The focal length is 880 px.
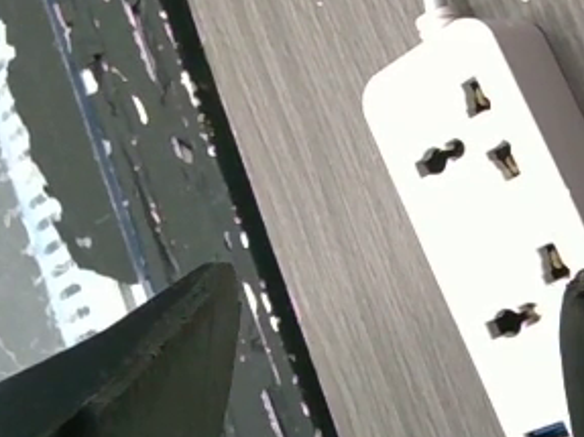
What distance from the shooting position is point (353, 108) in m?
0.297

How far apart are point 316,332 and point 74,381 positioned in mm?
226

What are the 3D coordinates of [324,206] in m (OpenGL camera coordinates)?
(0.013, 0.004, -0.311)

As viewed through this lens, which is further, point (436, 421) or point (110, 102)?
point (110, 102)

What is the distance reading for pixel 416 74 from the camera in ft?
0.799

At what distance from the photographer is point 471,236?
23.8cm

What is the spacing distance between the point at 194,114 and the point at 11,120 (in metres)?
0.117

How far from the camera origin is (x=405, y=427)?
300mm

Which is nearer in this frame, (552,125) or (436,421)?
(552,125)

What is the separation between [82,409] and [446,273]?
0.553ft

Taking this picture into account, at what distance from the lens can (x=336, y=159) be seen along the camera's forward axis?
0.305 m

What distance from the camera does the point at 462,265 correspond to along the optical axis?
0.241 meters

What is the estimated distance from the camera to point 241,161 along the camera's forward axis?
34.2 centimetres

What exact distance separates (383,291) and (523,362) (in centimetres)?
7.4

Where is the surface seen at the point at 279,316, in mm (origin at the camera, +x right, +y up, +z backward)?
(-3, -36, -334)

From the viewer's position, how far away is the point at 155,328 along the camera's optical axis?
4.56 inches

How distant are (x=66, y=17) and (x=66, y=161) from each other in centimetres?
6.2

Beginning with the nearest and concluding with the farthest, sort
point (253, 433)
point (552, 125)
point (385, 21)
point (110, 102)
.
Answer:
point (552, 125) → point (385, 21) → point (253, 433) → point (110, 102)

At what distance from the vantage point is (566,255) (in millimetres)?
221

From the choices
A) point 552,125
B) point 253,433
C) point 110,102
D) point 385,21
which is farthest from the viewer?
point 110,102

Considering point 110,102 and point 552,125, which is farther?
point 110,102

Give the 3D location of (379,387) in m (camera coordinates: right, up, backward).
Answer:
(0.031, -0.058, -0.305)

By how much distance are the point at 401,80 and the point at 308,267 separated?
0.096 meters
